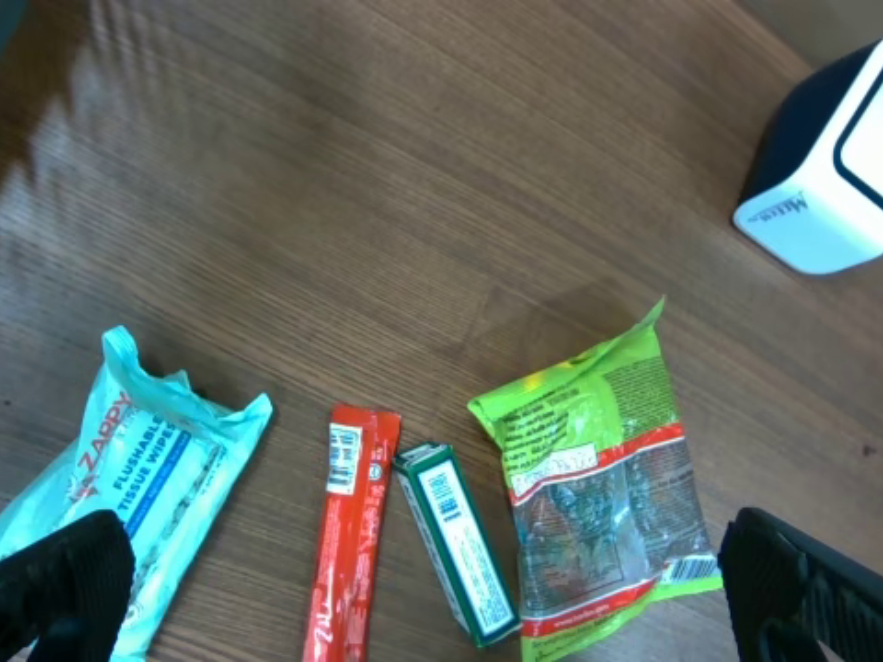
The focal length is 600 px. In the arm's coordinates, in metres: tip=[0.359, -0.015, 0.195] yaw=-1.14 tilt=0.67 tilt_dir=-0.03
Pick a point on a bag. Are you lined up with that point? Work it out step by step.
Bag: pixel (153, 462)
Where the gripper would land if lowered vertically: (285, 453)
Gap right in the picture ≈ -0.056 m
Gap up in the picture ≈ -0.001 m
Picture right, in the arm's axes = (cos(yaw), sin(yaw)) = (cos(-1.14), sin(-1.14)) = (0.418, -0.909)
Picture up, in the arm's axes = (-sin(yaw), cos(yaw)) = (0.909, 0.418)
Move = gap right * picture right + gap up * picture up = -0.056 * (0.418, -0.909) + (-0.001) * (0.909, 0.418) = (-0.024, 0.050) m
Goal = tip + move = (0.359, -0.015) + (-0.024, 0.050) = (0.335, 0.035) m
Distance to move = sqrt((-0.024)^2 + 0.050^2) = 0.055 m
Lined up (within 0.02 m)? 0.055 >= 0.02, so no
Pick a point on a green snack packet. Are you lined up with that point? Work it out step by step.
Green snack packet: pixel (582, 423)
Where the gripper would land if lowered vertically: (285, 453)
Gap right in the picture ≈ 0.143 m
Gap up in the picture ≈ 0.016 m
Picture right, in the arm's axes = (cos(yaw), sin(yaw)) = (cos(-1.14), sin(-1.14)) = (0.418, -0.909)
Picture up, in the arm's axes = (-sin(yaw), cos(yaw)) = (0.909, 0.418)
Move = gap right * picture right + gap up * picture up = 0.143 * (0.418, -0.909) + 0.016 * (0.909, 0.418) = (0.074, -0.123) m
Goal = tip + move = (0.359, -0.015) + (0.074, -0.123) = (0.433, -0.138) m
Distance to move = sqrt(0.074^2 + (-0.123)^2) = 0.144 m
Lined up (within 0.02 m)? 0.144 >= 0.02, so no
